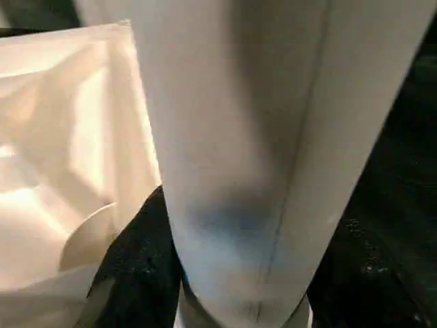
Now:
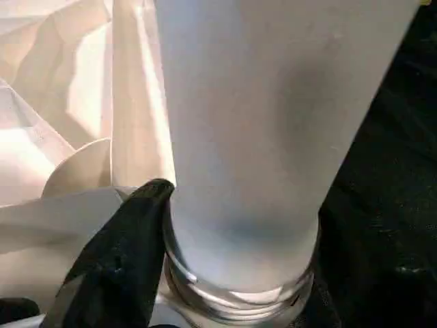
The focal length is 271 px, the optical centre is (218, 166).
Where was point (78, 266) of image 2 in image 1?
on the gripper
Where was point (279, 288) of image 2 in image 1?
out of view
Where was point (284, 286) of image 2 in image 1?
out of view
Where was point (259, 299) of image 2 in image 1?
out of view
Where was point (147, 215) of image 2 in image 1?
on the gripper
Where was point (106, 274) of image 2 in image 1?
on the gripper
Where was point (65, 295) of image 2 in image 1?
on the gripper
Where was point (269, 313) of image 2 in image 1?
out of view
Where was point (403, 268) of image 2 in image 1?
on the gripper
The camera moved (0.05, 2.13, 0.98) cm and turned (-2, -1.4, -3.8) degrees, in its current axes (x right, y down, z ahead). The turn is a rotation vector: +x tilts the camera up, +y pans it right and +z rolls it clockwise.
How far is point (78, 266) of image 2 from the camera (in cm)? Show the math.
Same point in image 1: it moves with the camera, so can't triangulate
Depth ≈ 6.1 cm
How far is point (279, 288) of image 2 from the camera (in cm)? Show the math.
Same point in image 1: out of view, so can't triangulate
Depth ≈ 8.4 cm
